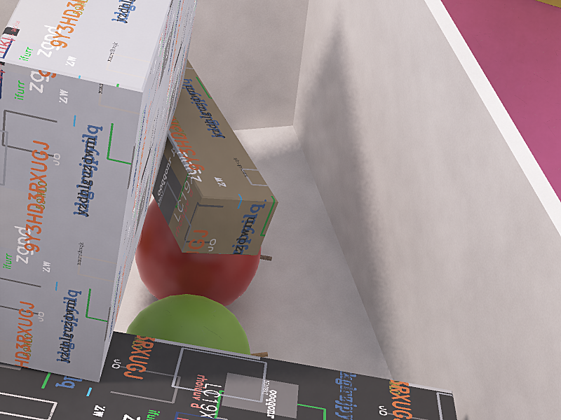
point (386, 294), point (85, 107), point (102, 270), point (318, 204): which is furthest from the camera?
point (318, 204)

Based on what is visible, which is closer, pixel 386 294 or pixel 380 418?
pixel 380 418

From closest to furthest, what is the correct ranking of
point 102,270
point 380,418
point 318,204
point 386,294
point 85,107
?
point 85,107, point 102,270, point 380,418, point 386,294, point 318,204

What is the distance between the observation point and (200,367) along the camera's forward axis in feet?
1.857

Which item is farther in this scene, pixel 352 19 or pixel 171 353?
pixel 352 19

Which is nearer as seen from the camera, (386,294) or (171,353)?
(171,353)

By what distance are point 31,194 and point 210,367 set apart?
138mm

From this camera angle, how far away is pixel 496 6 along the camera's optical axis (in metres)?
2.310

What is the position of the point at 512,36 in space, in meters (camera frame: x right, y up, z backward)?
(0.417, 0.312, -2.241)

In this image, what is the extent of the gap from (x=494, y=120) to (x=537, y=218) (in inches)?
2.17

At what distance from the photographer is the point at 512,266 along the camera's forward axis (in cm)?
53.6

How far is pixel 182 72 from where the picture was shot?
0.682m

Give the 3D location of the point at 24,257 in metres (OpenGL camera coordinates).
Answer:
(-0.101, -0.019, -0.494)

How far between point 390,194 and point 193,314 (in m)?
0.131

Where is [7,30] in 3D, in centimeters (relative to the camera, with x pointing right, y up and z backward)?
(-9.8, 6.4, -44.7)

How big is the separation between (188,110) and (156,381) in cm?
19.6

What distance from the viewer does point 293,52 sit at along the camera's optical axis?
831 mm

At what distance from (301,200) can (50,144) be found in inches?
14.76

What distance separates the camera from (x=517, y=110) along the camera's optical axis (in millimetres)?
2079

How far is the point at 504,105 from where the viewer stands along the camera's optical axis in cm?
208.6

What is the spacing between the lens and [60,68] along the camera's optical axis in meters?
0.436

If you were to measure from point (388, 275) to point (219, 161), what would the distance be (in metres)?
0.120

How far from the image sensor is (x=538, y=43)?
87.87 inches
